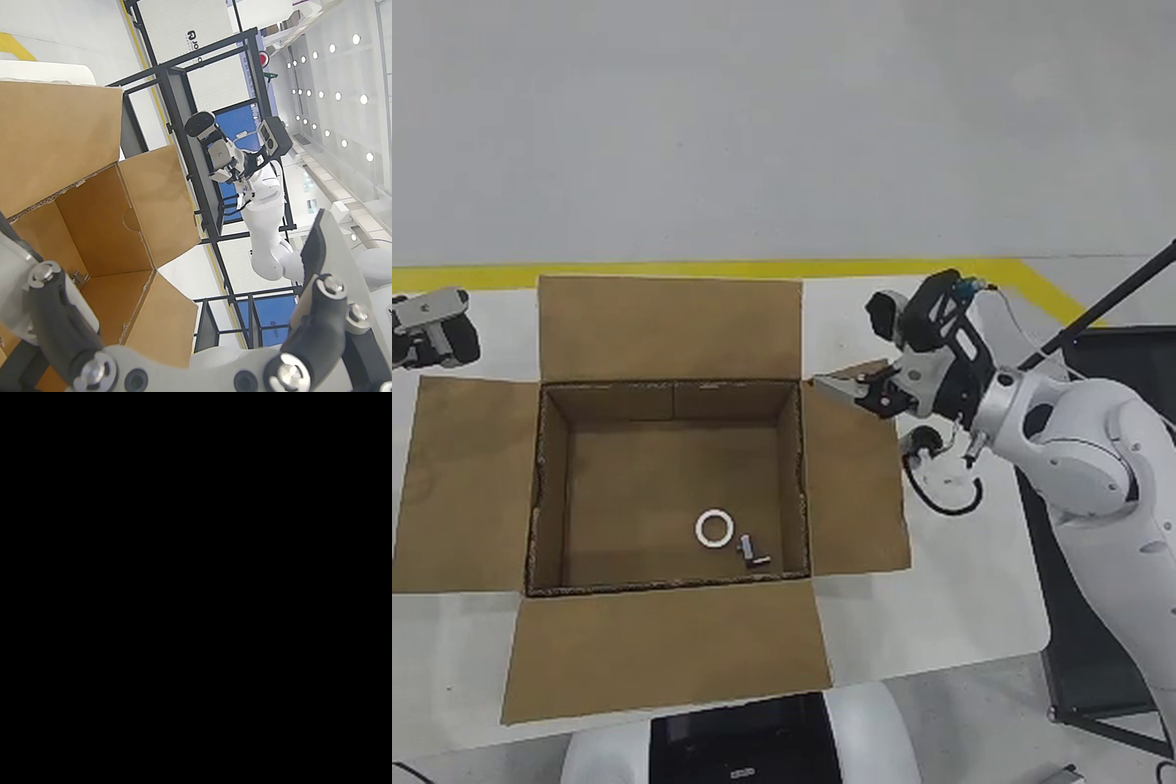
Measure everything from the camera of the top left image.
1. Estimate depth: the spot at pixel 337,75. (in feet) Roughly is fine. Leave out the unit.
18
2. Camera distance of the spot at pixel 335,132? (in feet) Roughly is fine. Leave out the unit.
20
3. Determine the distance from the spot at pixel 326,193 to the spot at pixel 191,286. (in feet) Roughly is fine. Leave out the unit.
15
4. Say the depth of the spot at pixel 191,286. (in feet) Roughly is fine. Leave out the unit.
9
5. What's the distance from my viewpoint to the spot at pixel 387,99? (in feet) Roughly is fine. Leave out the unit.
15
